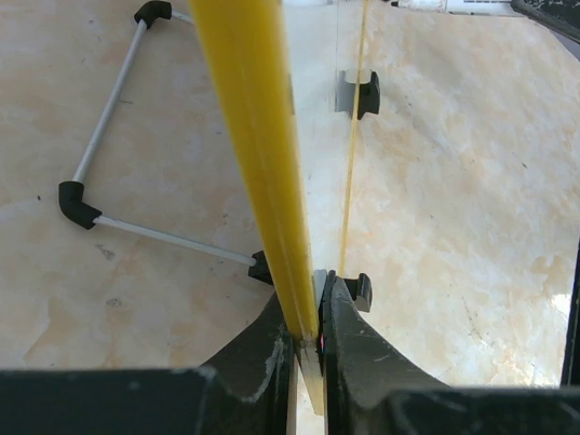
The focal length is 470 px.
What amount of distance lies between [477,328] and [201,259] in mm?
204

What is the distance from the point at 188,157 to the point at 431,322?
0.190m

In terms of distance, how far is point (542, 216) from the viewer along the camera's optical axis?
422 mm

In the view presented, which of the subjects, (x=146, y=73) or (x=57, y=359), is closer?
(x=57, y=359)

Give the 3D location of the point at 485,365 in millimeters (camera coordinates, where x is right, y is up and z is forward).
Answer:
(136, -103, 314)

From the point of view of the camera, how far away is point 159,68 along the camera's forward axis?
289 mm

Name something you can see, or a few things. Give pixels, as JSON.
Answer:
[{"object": "wire stand", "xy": [95, 137]}]

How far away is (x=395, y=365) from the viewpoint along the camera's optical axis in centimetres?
8.5

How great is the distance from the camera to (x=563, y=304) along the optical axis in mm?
383

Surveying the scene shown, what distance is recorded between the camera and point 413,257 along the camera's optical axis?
323mm

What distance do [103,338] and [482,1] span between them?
0.926 ft

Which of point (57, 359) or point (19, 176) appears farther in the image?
point (19, 176)

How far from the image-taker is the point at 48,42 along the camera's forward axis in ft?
0.859

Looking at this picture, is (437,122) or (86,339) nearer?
(86,339)

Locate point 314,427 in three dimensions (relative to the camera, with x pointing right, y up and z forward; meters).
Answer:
(0.013, -0.111, 0.242)

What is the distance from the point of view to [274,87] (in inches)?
2.20

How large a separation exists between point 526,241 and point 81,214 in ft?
1.146

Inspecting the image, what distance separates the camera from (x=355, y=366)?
0.274ft
